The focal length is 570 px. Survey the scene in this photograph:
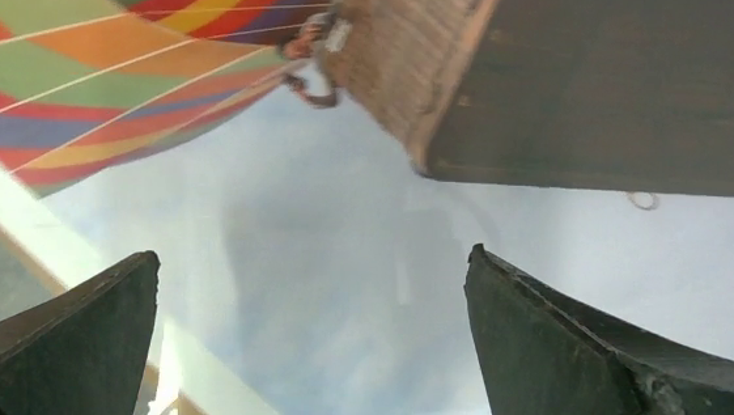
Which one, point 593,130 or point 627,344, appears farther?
point 593,130

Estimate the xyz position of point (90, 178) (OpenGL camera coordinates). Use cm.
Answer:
(-9.1, 1.0, -17.9)

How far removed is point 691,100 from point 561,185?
4.2 centimetres

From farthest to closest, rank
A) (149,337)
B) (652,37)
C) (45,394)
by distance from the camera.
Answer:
(652,37) → (149,337) → (45,394)

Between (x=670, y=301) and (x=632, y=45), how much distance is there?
0.075m

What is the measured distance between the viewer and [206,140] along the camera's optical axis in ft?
0.580

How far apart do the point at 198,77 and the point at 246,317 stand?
0.256 feet

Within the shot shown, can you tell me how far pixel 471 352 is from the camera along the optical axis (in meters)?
0.178

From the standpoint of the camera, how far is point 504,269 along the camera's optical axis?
128mm

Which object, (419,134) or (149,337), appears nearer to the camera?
(149,337)

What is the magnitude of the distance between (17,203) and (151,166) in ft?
0.162

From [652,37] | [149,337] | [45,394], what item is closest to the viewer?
[45,394]

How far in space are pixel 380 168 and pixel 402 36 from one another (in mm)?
40

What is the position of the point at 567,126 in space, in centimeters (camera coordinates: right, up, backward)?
(5.8, 2.4, -17.0)

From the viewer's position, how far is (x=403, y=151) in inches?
6.84

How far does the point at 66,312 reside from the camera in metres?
0.095

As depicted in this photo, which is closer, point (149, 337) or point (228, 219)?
point (149, 337)

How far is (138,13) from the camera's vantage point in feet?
0.573

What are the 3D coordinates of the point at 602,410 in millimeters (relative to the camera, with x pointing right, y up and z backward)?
(33, -28, -82)

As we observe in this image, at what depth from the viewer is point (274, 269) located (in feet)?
0.586

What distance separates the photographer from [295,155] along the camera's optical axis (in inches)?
6.91

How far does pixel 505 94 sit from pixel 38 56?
0.150 m

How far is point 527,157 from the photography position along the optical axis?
0.564ft
